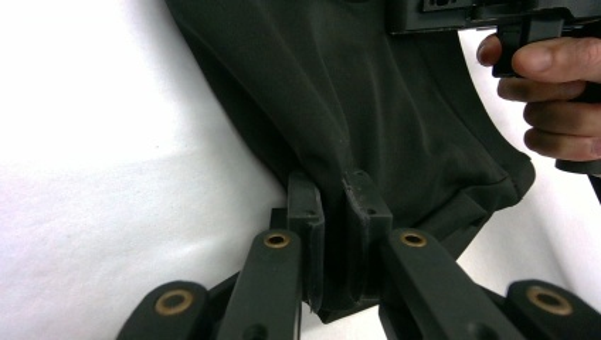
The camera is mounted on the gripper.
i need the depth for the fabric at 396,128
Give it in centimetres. about 14.6cm
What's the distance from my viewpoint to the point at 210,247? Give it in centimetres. about 10.5cm
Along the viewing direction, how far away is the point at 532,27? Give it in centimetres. about 15.2cm
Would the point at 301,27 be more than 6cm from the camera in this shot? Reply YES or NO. YES
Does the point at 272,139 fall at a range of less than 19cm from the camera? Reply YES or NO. YES
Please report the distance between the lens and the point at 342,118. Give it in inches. about 4.4in
